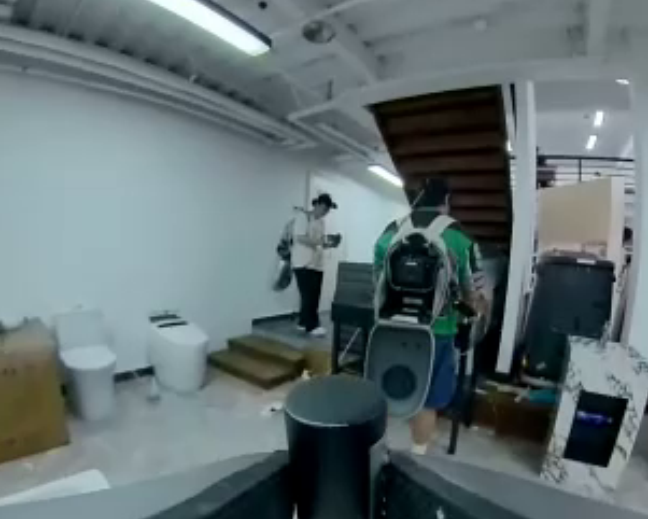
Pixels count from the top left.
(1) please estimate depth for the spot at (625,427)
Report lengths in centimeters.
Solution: 119.0 cm
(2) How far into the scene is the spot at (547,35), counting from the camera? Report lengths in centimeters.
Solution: 185.6 cm
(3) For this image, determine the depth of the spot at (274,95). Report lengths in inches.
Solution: 132.0 in
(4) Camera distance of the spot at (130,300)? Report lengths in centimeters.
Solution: 267.3 cm
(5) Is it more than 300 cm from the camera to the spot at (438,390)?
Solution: no
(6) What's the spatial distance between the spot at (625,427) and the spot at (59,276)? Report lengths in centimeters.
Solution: 389.4 cm
